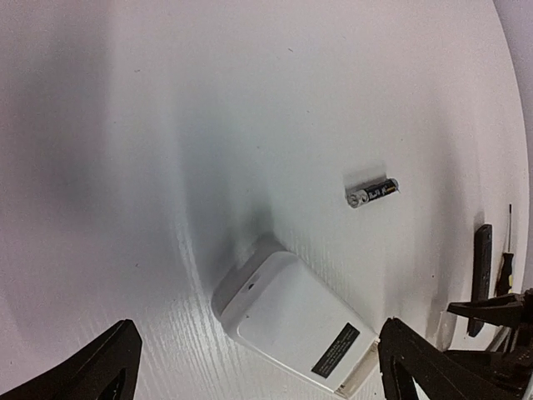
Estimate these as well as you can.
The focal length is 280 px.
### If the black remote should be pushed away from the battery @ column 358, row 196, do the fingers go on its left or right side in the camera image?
left

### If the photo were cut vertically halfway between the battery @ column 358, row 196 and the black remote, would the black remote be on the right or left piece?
right

